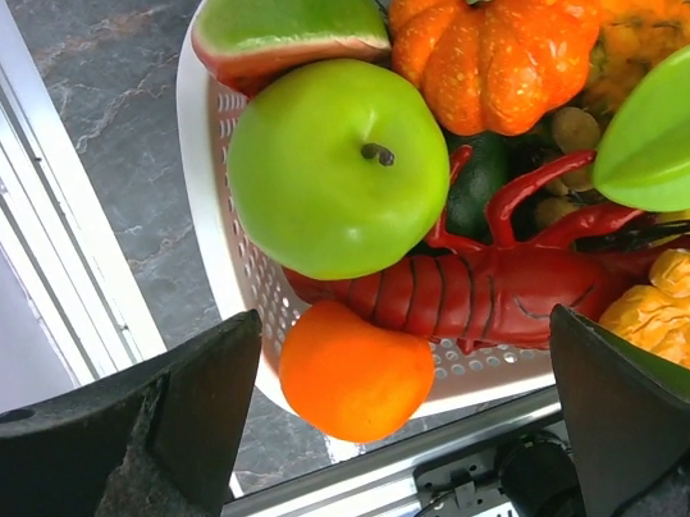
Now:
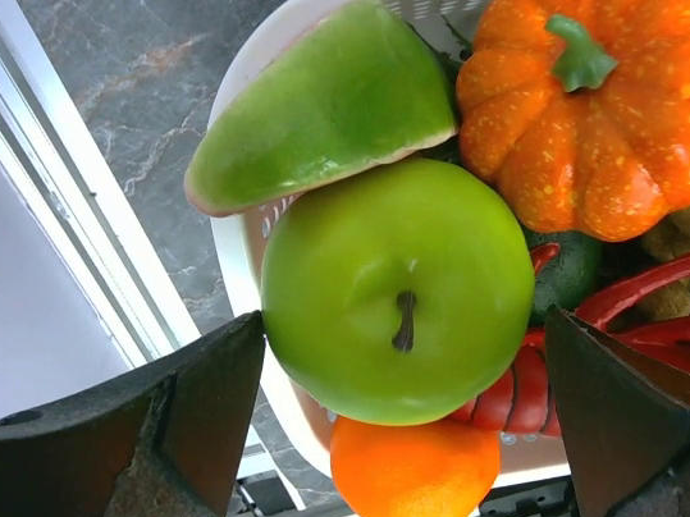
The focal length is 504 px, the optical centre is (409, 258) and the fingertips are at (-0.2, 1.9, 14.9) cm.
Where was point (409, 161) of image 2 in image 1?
[357, 60]
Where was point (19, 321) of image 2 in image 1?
out of view
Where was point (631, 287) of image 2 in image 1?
[529, 179]
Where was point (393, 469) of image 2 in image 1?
[341, 365]
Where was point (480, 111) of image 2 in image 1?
[407, 26]
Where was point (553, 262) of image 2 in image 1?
[468, 171]
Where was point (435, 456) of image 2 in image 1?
[377, 351]
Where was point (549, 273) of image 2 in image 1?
[466, 184]
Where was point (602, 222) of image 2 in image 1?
[500, 102]
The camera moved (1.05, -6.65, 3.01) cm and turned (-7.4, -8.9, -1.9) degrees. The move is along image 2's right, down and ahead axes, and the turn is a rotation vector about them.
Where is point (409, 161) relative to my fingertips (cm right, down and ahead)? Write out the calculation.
Same point in image 1: (357, 60)
Lens distortion: small
Corrected for the turn = (357, 60) rotated by (7.4, 8.9, 1.9) degrees = (443, -19)
Disparity in y = -19 - 161 = -180 px
Pixels from centre = -19 - 258 = -277 px
Depth = (focal length × move down - pixels from centre × move ahead) / disparity = (504 × (-6.65) - (-277) × 3.01) / (-180) = (-3351.6 - (-833.77)) / (-180) = -2517.83 / (-180) = 14.0 cm
Right of the camera = (x - centre x) × depth / focal length = (409 - 409) × 14.0 / 504 = 0.0 cm
Down from the camera = (y - centre y) × depth / focal length = (161 - 258) × 14.0 / 504 = -2.7 cm
Offset = (right, down, depth) - fingertips = (0.0, -2.7, 14.0) - (-0.2, 1.9, 14.9) = (0.2, -4.6, -0.9) cm
Between the fingers? no
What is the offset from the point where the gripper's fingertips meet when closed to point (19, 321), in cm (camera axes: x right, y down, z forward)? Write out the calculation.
Same point in image 1: out of view, so can't triangulate
Depth by eye ≈ 26.7 cm
Right of the camera ≈ -20.9 cm
Down from the camera ≈ 3.4 cm
Offset = (right, down, depth) - fingertips = (-20.9, 3.4, 26.7) - (-0.2, 1.9, 14.9) = (-20.7, 1.5, 11.8) cm
Between the fingers? no
